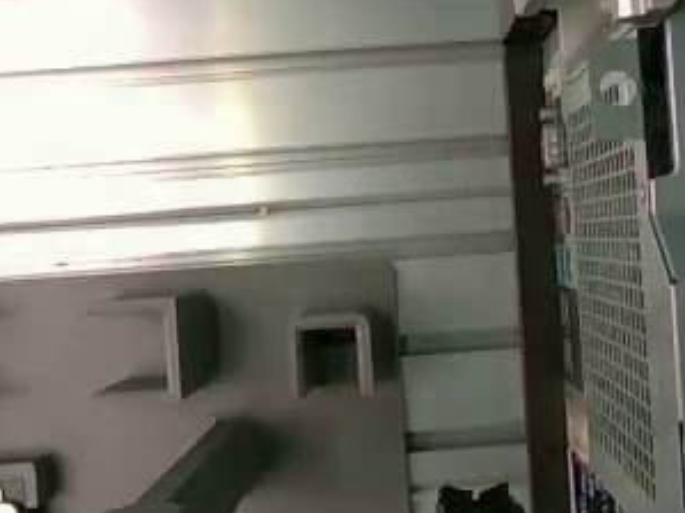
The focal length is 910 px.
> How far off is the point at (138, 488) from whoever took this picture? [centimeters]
Close to 37.5 centimeters.
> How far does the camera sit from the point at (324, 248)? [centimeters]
37.5 centimeters from the camera.
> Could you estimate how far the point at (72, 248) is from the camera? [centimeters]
Looks like 38.2 centimeters.
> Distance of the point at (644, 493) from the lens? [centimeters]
Around 23.8 centimeters.
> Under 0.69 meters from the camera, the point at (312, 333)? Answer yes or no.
yes
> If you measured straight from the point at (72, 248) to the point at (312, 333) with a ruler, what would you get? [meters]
Just about 0.112 meters.
